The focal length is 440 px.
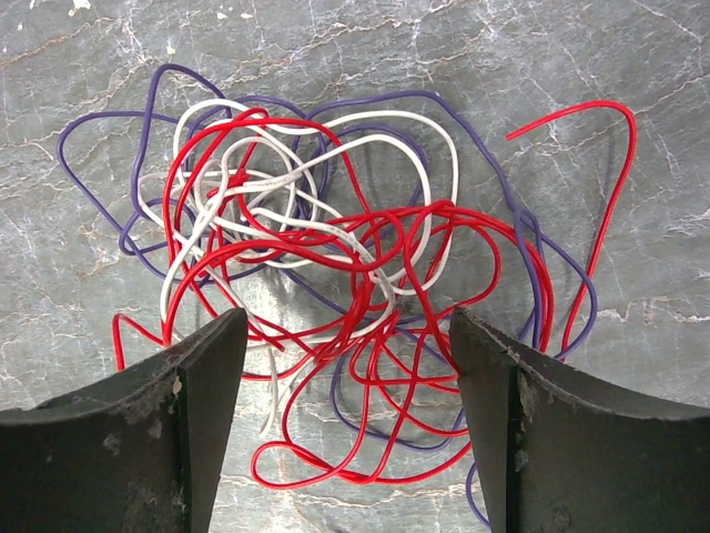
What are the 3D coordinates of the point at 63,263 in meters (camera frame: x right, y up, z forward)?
(-0.134, 0.002, 0.198)

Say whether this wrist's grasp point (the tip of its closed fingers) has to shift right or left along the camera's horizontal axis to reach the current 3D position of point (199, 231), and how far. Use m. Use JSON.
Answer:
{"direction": "left", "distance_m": 0.051}

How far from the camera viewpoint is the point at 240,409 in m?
0.192

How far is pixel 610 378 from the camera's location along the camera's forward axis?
164mm

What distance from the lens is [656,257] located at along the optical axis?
0.156m

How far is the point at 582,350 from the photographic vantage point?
0.540ft

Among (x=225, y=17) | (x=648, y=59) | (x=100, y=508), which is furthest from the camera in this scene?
(x=225, y=17)

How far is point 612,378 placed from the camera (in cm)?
16.4

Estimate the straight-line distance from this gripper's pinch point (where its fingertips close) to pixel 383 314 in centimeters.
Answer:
2.3

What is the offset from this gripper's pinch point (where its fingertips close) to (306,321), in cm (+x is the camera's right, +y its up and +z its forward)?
(-1.7, -0.4, 3.2)

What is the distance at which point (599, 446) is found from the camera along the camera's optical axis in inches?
2.41

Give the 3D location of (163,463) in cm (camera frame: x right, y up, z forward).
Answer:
(-3.7, -3.8, 8.4)

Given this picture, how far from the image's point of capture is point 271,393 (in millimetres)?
188

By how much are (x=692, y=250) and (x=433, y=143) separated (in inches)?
3.97

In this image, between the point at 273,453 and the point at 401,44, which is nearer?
the point at 401,44

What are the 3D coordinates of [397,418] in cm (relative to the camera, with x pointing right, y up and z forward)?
(1.9, -6.3, 18.0)

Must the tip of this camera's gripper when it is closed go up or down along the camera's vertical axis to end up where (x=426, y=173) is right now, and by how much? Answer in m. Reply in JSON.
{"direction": "up", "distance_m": 0.054}

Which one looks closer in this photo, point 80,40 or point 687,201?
point 687,201

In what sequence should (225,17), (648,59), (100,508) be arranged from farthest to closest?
(225,17) > (648,59) > (100,508)

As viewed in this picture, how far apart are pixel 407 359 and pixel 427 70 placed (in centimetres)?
11.2

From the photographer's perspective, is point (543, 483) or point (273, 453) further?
point (273, 453)

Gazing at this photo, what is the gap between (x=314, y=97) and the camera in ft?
0.559

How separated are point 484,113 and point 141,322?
17.0 centimetres

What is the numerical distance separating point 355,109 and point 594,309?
118mm

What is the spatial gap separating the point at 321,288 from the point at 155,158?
0.090m

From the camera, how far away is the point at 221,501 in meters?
0.199

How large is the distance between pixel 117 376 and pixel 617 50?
0.604 feet
